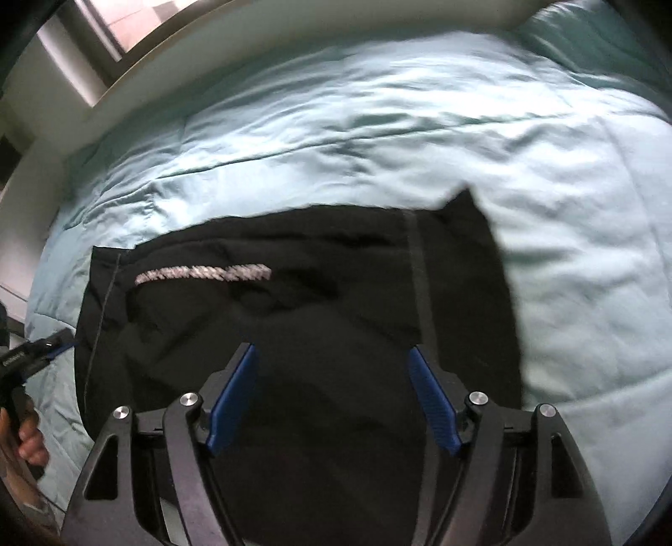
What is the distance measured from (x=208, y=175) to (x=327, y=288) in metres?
0.311

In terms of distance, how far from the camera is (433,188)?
0.247m

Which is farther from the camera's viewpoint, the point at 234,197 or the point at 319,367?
the point at 234,197

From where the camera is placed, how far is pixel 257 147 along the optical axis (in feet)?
1.148

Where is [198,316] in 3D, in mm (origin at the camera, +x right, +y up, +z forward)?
(-108, -29, 183)

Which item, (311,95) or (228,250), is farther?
(311,95)

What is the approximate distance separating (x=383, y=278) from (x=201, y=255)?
157 mm

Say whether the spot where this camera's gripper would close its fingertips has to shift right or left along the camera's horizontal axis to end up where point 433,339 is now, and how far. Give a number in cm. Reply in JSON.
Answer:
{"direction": "right", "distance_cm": 6.9}

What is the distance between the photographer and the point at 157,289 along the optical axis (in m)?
0.202

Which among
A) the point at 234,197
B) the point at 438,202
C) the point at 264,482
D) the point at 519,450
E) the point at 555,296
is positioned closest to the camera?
the point at 519,450

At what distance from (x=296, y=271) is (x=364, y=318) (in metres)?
0.062

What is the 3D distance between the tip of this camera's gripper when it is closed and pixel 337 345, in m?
0.046

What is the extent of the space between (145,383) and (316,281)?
0.171 meters

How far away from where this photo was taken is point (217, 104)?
1.342 feet

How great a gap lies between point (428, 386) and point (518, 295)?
17.0cm

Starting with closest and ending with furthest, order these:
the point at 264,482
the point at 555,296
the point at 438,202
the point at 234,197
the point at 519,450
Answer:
the point at 519,450
the point at 264,482
the point at 555,296
the point at 438,202
the point at 234,197

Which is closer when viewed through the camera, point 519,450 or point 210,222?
point 519,450

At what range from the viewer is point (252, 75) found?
1.273 ft

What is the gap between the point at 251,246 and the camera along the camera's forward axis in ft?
0.661

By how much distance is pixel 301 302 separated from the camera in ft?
0.620

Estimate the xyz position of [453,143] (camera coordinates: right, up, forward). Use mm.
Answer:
(141, 162, 252)

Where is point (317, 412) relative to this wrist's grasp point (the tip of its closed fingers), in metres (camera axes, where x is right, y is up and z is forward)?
(-0.013, -0.051, 0.024)

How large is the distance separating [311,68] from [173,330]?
0.471 m

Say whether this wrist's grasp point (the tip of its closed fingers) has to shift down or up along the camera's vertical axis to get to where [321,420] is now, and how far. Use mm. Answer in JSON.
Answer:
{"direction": "down", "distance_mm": 57}

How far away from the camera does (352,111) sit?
319mm

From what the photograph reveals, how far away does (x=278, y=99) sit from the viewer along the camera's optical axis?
0.374 meters

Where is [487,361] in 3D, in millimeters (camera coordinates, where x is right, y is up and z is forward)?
(111, -60, 157)
